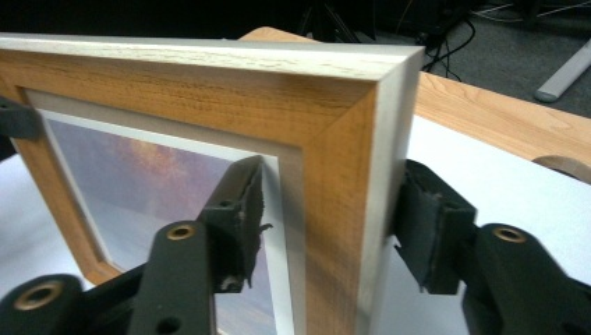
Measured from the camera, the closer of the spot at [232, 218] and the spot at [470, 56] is the spot at [232, 218].
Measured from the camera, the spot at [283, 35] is 58 cm away.
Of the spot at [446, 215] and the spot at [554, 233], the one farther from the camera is the spot at [554, 233].
